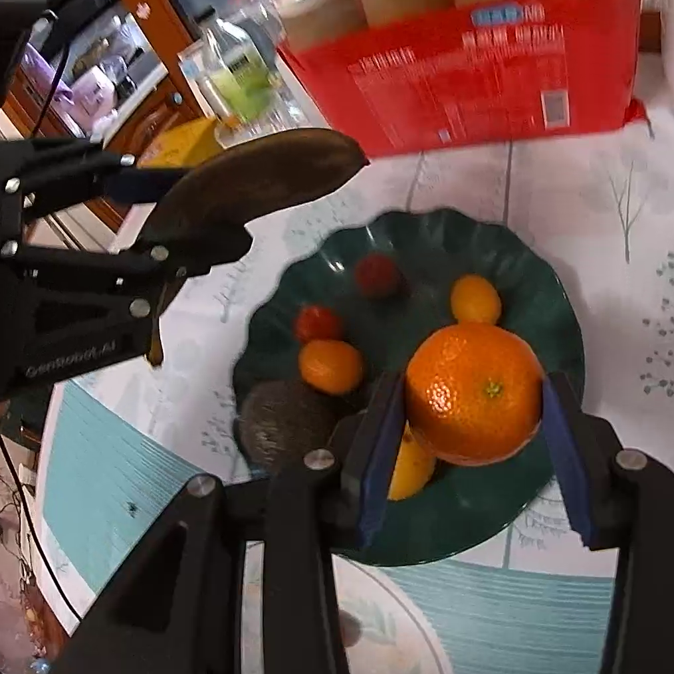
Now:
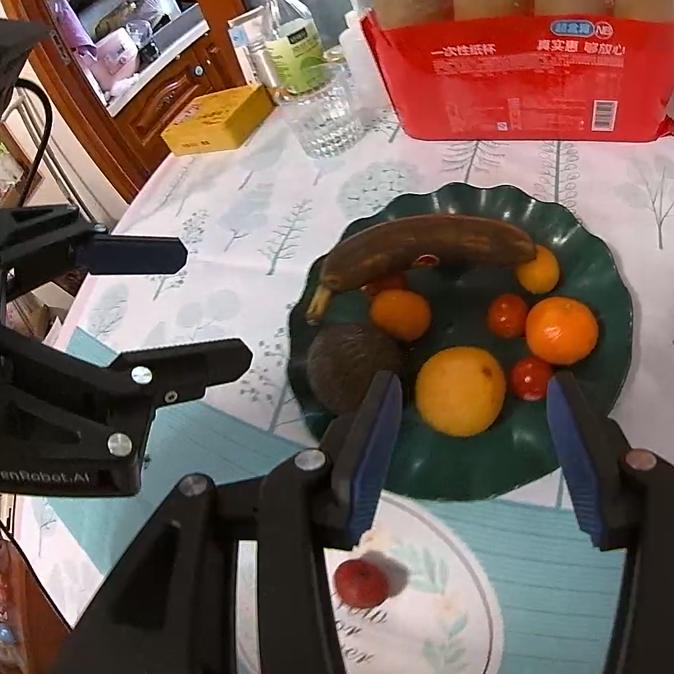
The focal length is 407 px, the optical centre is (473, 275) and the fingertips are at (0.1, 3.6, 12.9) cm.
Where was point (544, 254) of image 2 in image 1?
[484, 287]
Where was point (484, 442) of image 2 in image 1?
[425, 503]
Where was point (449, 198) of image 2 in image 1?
[383, 230]
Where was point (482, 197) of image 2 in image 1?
[420, 224]
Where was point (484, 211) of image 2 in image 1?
[420, 241]
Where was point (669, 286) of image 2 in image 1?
[636, 308]
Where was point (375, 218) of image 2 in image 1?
[311, 259]
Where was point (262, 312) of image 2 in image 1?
[217, 363]
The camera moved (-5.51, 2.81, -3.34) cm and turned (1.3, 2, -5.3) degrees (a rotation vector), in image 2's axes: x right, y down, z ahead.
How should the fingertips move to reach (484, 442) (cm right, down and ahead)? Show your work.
Match in image 1: (425, 503)
Lens distortion: too large to triangulate
Estimated depth: about 23.7 cm
Right of the camera: about 0.6 cm
Down from the camera: about 10.3 cm
Offset = (right, down, depth) - fingertips = (0.6, 10.3, 23.7) - (0.1, 3.6, 12.9) = (0.5, 6.7, 10.8) cm
Between the fingers? no
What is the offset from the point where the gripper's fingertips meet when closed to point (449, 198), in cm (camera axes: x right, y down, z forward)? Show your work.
Match in image 1: (383, 230)
Lens distortion: small
Without the rotation = (383, 230) rotated by (-1.3, -2, 5.3) degrees = (372, 230)
Parallax in x = 372 - 449 = -77 px
Pixels from centre = 372 - 473 = -101 px
Depth = (focal length * move right - pixels from centre * move ahead) / parallax = (407 * (-5.51) - (-101) * (-3.34)) / (-77) = (-2242.57 - 337.34) / (-77) = -2579.91 / (-77) = 33.5 cm
Right of the camera: about -2.1 cm
Down from the camera: about -6.5 cm
Offset = (right, down, depth) - fingertips = (-2.1, -6.5, 33.5) - (0.1, 3.6, 12.9) = (-2.2, -10.1, 20.6) cm
Between the fingers? no
